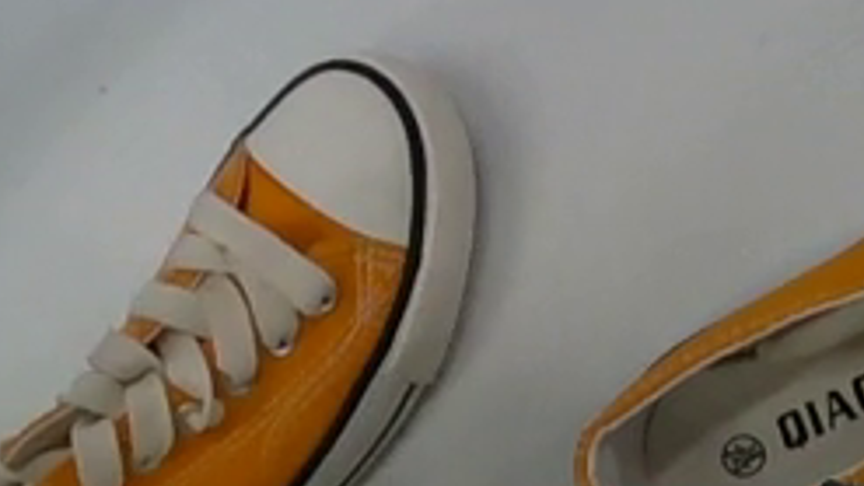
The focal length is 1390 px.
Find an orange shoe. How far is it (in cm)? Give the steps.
Location: (264, 368)
Opposite edges: (158, 279), (364, 464)
Size in pixels = sqrt((364 - 158)**2 + (464 - 279)**2) = 277 px
True size ~ 7.9 cm
Distance = focal length * true size / size in pixels = 1390 * 7.9 / 277 = 39.6 cm
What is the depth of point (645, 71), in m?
0.40
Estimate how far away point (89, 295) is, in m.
0.47
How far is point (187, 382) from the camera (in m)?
0.38
